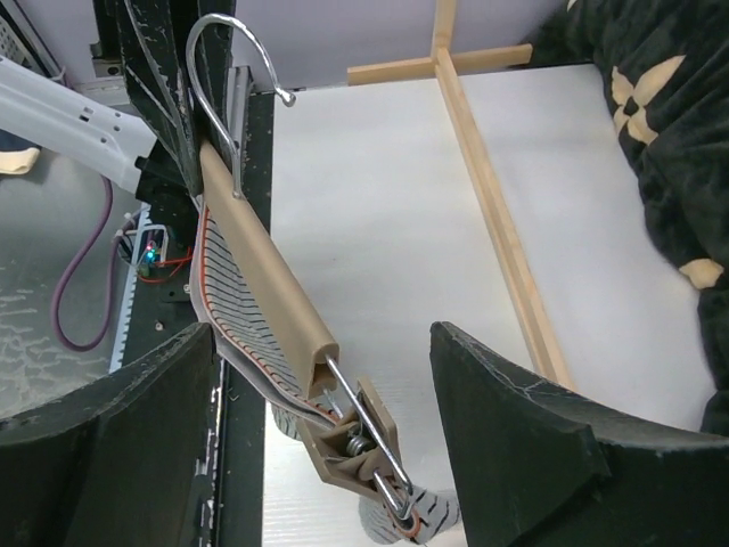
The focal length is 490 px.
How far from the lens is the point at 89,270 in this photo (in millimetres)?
577

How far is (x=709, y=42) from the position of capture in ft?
1.687

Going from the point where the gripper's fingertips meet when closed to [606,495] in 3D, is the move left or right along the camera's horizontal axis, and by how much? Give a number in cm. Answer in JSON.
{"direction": "right", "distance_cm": 4.1}

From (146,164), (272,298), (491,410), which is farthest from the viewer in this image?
(146,164)

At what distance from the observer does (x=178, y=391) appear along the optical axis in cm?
10.9

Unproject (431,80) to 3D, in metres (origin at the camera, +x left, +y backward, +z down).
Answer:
(-0.096, -0.731, -0.283)

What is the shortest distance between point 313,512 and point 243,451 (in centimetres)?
9.0

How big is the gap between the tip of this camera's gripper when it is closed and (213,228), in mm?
119

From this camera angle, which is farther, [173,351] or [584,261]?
[584,261]

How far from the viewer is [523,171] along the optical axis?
63.8 cm

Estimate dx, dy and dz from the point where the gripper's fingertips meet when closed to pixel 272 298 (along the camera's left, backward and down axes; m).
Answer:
(0.021, -0.032, -0.008)

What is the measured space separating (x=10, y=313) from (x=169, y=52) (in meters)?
0.485

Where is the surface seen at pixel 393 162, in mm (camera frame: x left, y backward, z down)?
(-37, -653, -146)

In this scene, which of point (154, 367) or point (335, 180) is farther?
point (335, 180)

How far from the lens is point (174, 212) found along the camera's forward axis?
50.1 centimetres

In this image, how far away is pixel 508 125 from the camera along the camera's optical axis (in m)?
0.678

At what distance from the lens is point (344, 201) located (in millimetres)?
625

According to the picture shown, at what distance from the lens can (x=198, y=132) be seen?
0.245m

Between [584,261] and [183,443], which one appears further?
[584,261]

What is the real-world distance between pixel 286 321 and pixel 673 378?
1.548 ft

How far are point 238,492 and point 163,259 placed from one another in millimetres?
282

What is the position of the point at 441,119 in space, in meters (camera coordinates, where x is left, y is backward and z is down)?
(-0.104, -0.689, -0.213)

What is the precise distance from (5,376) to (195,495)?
0.857 feet

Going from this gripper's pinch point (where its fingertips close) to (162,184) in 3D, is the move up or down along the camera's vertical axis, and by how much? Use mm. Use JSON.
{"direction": "up", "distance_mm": 105}

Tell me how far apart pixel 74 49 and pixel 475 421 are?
0.843 m

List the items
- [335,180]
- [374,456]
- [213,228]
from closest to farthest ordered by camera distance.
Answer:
[374,456]
[213,228]
[335,180]

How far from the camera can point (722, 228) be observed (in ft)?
1.603
